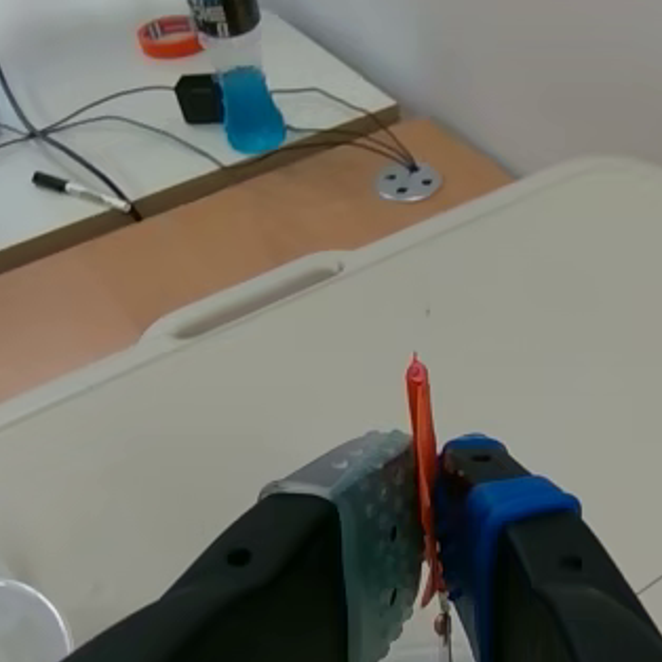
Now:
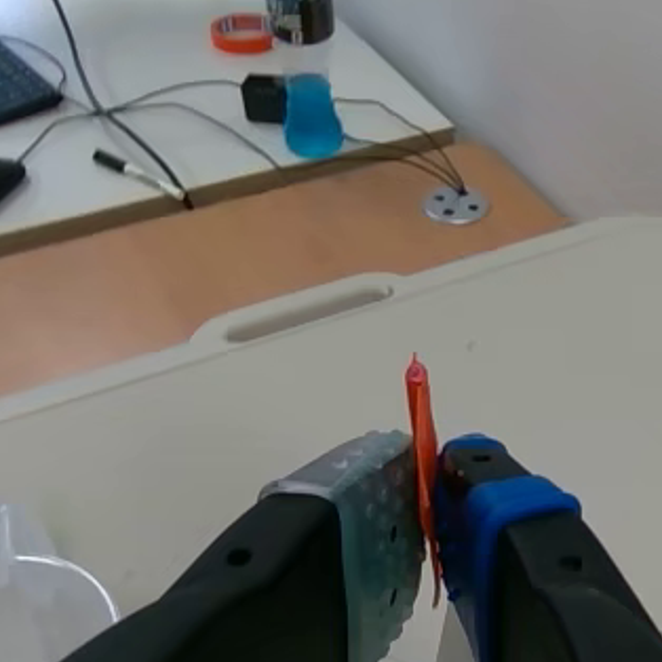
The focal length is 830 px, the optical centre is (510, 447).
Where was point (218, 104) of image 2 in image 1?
[153, 110]
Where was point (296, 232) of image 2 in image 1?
[249, 230]
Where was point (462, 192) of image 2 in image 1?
[414, 169]
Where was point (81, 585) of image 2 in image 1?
[34, 605]
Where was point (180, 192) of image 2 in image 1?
[126, 205]
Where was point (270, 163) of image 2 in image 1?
[215, 163]
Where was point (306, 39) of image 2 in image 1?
[232, 29]
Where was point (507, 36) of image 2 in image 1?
[437, 2]
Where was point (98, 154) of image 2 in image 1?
[37, 177]
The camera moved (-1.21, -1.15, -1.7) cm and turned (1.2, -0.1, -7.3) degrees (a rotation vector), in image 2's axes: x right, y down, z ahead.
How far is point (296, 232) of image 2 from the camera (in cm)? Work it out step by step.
In image 1: (249, 230)
Lens distortion: small
Without the rotation = (249, 230) rotated by (-1.2, 0.1, 7.3) degrees = (280, 217)
Shift in x = 280 - 296 = -16 px
Pixels from centre = 280 - 510 = -230 px
Depth = (focal length * move right - pixels from centre * move ahead) / shift = (830 * (-1.21) - (-230) * (-1.7)) / (-16) = (-1004.3 - 391) / (-16) = -1395.3 / (-16) = 87.2 cm
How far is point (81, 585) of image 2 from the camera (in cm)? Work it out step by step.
In image 1: (34, 605)
Lens distortion: too large to triangulate
Depth by eye ~ 26.8 cm
